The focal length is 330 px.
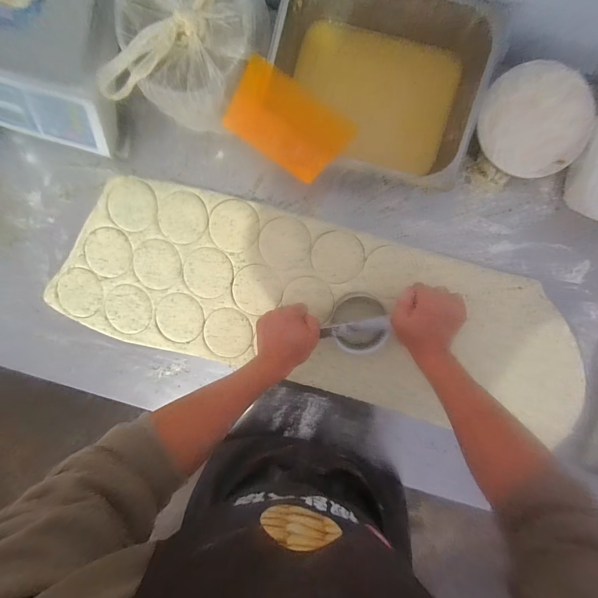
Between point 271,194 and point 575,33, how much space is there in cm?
55.0

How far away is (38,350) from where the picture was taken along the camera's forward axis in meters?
0.688

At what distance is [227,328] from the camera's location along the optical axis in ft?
2.141

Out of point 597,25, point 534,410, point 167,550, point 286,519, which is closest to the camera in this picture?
point 167,550

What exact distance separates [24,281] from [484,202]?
908 mm

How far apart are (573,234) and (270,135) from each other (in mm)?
561

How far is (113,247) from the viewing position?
2.132ft

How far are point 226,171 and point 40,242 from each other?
16.18 inches

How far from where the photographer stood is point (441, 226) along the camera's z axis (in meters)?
0.582

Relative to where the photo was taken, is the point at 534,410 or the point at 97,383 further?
the point at 97,383

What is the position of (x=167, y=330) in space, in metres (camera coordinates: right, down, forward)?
(-0.259, 0.062, 0.658)

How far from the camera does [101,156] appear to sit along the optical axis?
2.054 feet

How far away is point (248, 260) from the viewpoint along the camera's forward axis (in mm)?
621

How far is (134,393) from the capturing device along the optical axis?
2.266 ft

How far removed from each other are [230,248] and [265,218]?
0.085m

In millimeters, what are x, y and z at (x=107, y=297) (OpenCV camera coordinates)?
(-380, -5, 663)

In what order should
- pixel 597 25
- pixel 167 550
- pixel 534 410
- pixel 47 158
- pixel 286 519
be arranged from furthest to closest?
pixel 47 158
pixel 534 410
pixel 597 25
pixel 286 519
pixel 167 550

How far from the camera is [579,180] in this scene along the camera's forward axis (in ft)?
1.633

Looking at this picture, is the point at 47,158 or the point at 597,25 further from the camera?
the point at 47,158

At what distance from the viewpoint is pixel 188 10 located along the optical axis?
18.02 inches

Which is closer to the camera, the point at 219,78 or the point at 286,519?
the point at 286,519

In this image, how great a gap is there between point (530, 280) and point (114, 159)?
819mm

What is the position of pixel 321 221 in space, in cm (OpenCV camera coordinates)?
(4.4, -14.4, 59.9)
